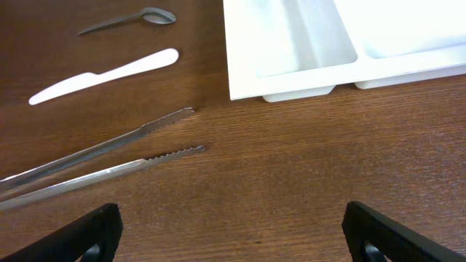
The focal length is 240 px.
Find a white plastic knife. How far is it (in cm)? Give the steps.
Pixel: (161, 59)
Edge pixels: (31, 97), (178, 53)
Size in the image = √((178 - 31)² + (97 - 53)²) = 153 px
Real size ≈ 17.5 cm
Distance from the camera = focal length × real size / size in the image = 240 × 17.5 / 153 = 27.5 cm
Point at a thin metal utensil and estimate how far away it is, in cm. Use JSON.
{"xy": [119, 170], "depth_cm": 20.3}
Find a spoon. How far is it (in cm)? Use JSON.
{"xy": [159, 17], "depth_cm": 28.8}
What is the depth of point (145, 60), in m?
0.258
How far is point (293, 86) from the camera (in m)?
0.163
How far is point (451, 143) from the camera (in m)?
0.170
